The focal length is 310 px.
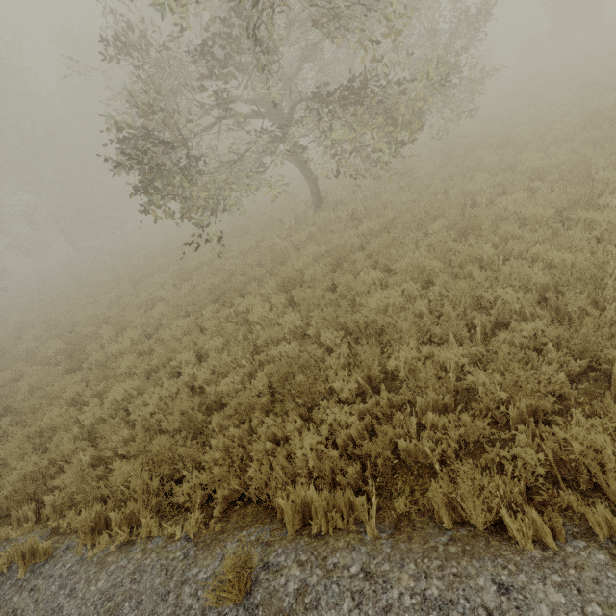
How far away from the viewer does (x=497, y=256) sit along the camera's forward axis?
6.10m

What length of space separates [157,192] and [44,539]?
711 cm

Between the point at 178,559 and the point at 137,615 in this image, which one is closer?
the point at 137,615

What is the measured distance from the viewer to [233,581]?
269cm

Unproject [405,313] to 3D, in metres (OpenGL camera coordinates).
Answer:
(1.76, -0.10, -5.55)

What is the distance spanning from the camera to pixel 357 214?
10383 millimetres

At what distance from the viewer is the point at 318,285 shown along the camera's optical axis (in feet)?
25.0

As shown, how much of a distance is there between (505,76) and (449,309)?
31.1m

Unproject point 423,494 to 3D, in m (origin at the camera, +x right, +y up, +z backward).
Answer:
(1.26, -2.04, -3.38)

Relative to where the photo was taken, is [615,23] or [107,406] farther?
[615,23]

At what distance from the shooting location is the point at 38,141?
92.8 feet

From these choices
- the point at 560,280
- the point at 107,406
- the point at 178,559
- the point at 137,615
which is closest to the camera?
the point at 137,615

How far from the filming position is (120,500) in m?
4.66

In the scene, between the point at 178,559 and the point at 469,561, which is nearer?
the point at 469,561

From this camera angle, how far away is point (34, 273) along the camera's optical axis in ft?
112

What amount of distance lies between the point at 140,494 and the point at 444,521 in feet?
12.0

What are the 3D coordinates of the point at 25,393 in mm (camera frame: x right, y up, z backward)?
(-8090, -2439, -8820)

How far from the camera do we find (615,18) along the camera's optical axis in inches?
1133

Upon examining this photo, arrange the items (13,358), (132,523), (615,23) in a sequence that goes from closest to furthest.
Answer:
(132,523) → (13,358) → (615,23)

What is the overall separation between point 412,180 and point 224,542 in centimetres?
1170

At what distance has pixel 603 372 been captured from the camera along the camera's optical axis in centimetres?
374

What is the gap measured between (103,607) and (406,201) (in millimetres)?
10758

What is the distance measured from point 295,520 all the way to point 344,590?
886mm
